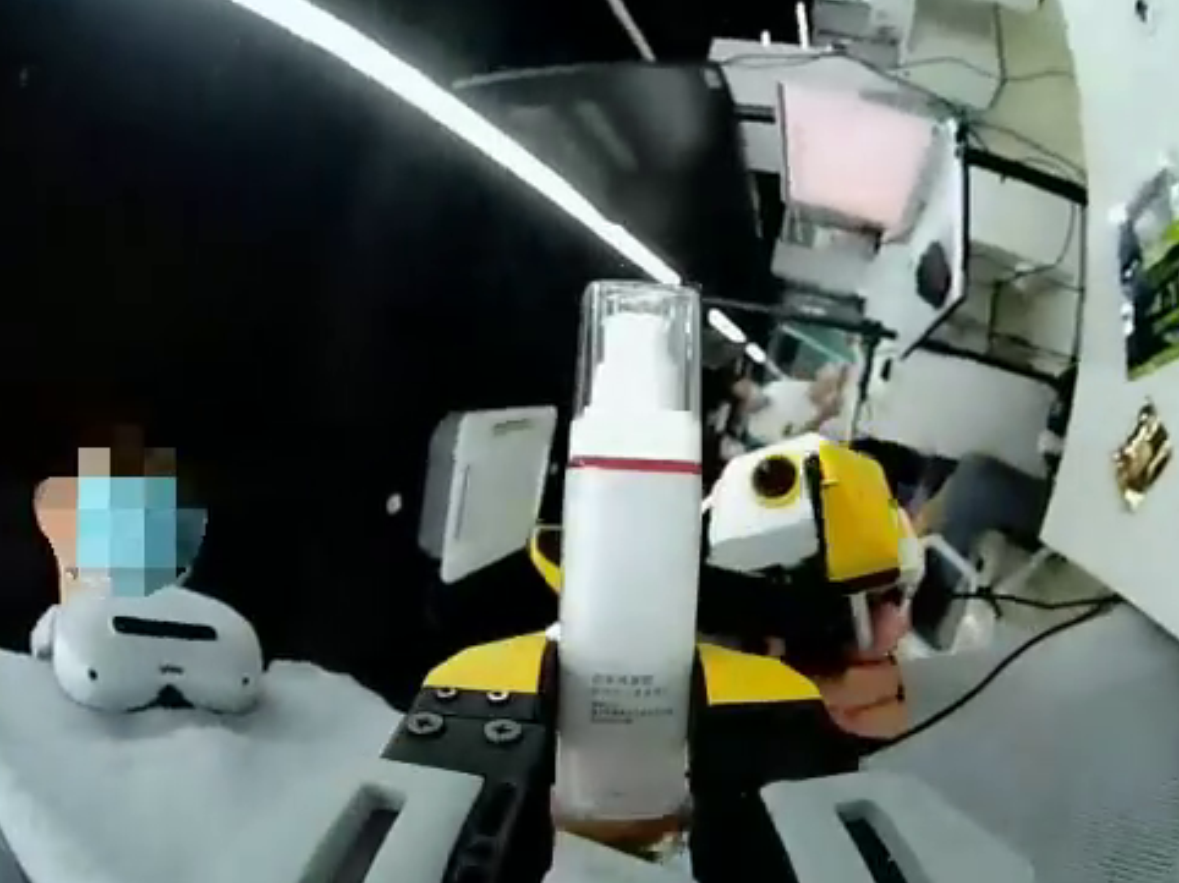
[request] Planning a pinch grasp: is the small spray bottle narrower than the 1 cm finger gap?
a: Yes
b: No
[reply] b: No
